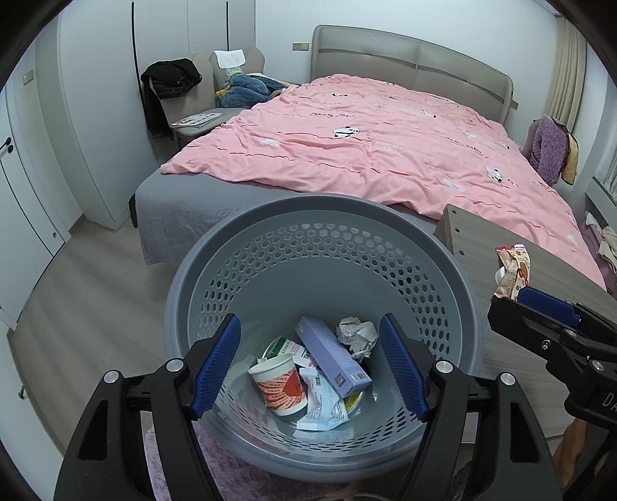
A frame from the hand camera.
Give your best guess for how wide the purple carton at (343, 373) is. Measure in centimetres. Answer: About 4.7cm
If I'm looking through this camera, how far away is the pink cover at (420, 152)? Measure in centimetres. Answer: About 63.8cm
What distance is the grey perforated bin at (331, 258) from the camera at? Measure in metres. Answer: About 0.311m
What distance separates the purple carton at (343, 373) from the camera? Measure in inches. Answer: About 11.9in
